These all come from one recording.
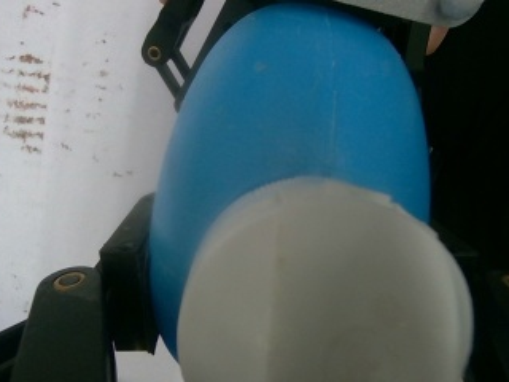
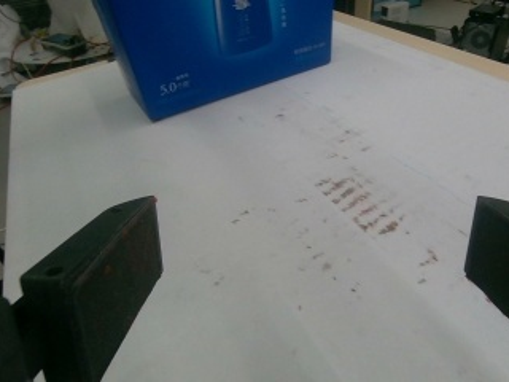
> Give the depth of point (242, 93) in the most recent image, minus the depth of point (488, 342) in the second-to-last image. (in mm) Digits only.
411
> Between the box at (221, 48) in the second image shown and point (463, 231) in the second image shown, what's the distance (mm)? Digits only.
327
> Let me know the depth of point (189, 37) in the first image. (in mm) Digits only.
252
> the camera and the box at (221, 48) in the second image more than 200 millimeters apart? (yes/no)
Yes
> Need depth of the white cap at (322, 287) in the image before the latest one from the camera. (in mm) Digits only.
59
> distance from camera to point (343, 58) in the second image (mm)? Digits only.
519
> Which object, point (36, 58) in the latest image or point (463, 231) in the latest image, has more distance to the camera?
point (36, 58) in the latest image
